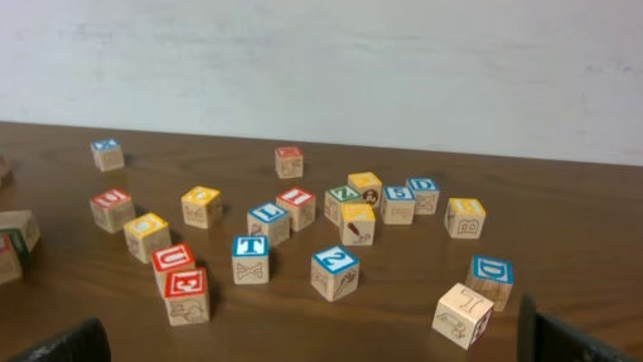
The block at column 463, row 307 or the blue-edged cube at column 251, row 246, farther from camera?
blue-edged cube

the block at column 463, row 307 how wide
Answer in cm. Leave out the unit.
4.0

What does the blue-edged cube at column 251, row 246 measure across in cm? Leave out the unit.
2.9

